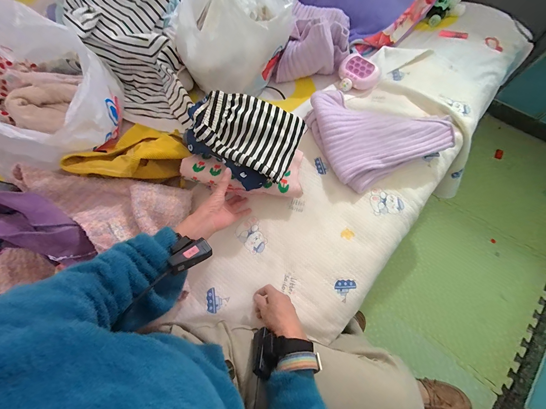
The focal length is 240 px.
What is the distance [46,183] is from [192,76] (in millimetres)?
432

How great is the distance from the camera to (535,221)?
0.996 meters

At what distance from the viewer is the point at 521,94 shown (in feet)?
3.417

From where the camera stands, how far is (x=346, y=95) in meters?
0.686

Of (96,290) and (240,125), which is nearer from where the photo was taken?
(96,290)

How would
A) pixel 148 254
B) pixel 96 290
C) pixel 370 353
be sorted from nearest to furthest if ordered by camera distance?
pixel 96 290
pixel 148 254
pixel 370 353

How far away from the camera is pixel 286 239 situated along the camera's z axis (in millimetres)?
563

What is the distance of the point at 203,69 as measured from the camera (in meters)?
0.580

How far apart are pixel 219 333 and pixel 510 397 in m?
1.042

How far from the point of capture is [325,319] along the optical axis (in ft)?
1.719

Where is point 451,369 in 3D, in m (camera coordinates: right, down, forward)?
(0.646, 0.596, 0.863)

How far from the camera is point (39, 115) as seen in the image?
19.63 inches

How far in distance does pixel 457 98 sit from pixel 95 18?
98.4cm

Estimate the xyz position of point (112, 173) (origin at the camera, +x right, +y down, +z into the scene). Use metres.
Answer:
(-0.324, -0.063, 0.484)

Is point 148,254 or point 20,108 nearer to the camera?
point 148,254

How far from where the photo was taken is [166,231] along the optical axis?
0.404m

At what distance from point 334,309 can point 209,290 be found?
27.8cm

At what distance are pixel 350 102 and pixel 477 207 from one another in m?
0.854

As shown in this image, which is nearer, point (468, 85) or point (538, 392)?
point (468, 85)

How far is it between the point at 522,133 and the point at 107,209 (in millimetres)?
1652

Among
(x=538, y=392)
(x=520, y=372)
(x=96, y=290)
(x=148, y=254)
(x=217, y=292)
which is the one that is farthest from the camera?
(x=520, y=372)

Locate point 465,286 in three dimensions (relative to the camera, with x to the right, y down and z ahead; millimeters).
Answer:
(766, 327, 953)

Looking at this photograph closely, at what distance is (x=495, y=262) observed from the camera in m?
0.946
